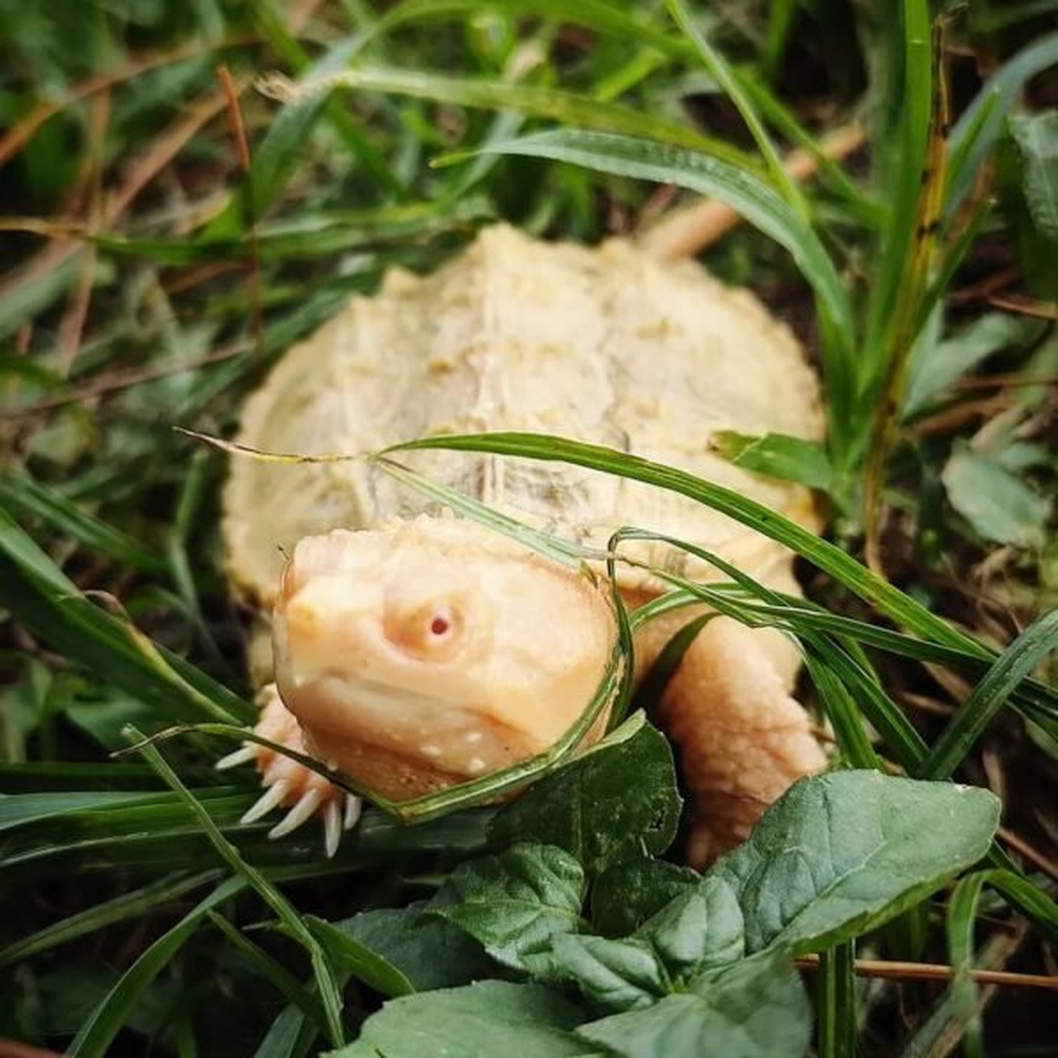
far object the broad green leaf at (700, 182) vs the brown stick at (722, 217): brown stick
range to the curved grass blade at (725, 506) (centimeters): 20
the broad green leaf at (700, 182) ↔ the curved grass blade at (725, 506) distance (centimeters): 5
